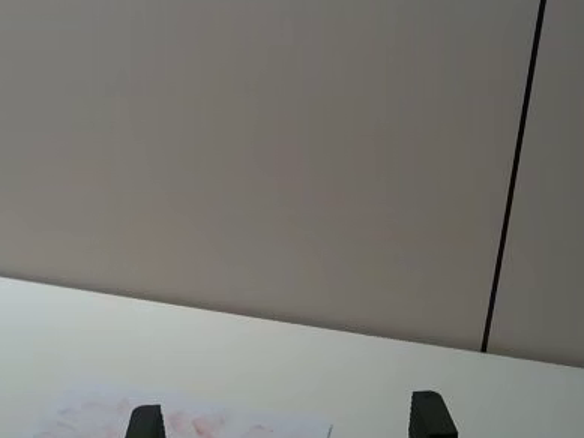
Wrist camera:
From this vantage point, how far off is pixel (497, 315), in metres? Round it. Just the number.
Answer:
0.51
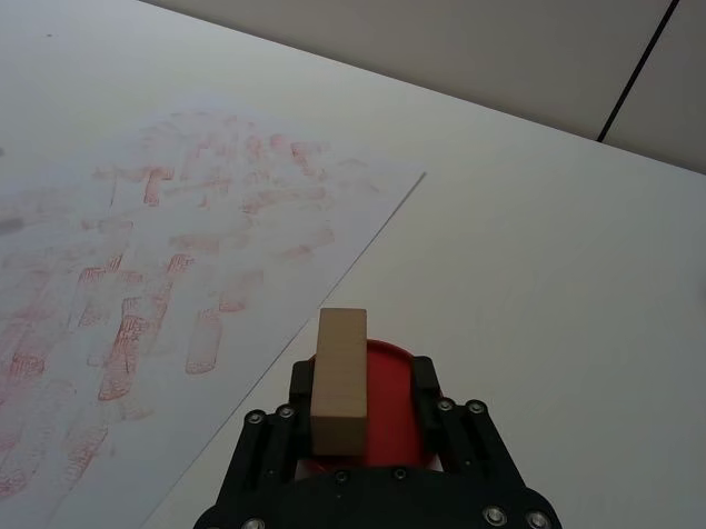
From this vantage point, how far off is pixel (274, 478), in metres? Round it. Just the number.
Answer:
0.12
